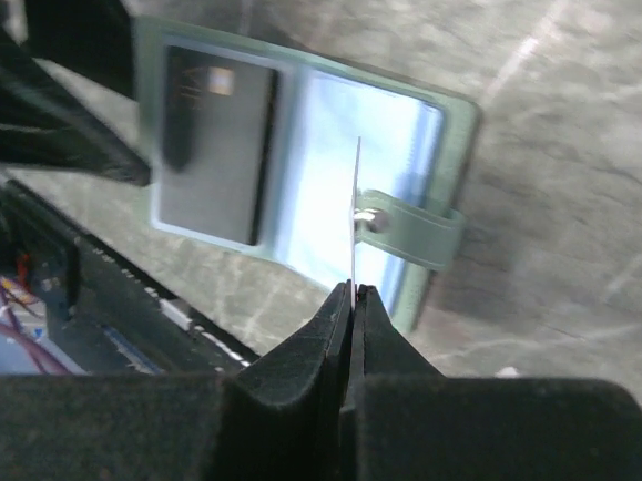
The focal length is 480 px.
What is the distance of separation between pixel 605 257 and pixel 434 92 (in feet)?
0.285

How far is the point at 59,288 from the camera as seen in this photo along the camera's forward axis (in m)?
0.413

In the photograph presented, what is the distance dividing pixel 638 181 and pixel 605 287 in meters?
0.038

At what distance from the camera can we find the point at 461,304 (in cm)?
19.5

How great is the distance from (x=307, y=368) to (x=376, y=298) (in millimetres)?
47

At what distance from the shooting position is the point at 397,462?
29 millimetres

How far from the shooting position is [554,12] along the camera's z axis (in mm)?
147

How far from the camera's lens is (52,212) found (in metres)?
0.414

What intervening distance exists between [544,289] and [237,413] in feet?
0.527

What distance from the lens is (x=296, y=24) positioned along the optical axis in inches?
8.41

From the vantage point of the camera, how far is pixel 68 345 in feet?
1.461

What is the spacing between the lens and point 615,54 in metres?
0.139

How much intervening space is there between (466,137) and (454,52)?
31mm

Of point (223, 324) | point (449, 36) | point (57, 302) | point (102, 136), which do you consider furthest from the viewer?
point (57, 302)

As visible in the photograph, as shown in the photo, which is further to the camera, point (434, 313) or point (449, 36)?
point (434, 313)

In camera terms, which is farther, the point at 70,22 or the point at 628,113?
the point at 70,22

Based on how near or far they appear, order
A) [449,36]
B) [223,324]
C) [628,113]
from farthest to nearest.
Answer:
[223,324] → [449,36] → [628,113]

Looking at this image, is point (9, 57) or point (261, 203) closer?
point (9, 57)

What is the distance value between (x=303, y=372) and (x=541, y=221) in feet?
0.402

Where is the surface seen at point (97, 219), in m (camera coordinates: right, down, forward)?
(-0.162, -0.015, 0.369)

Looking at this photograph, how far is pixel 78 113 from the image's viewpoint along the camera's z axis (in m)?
0.194

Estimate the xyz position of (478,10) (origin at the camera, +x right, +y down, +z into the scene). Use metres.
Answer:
(0.055, -0.081, 0.162)

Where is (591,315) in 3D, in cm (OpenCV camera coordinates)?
(9.7, 2.7, 16.2)
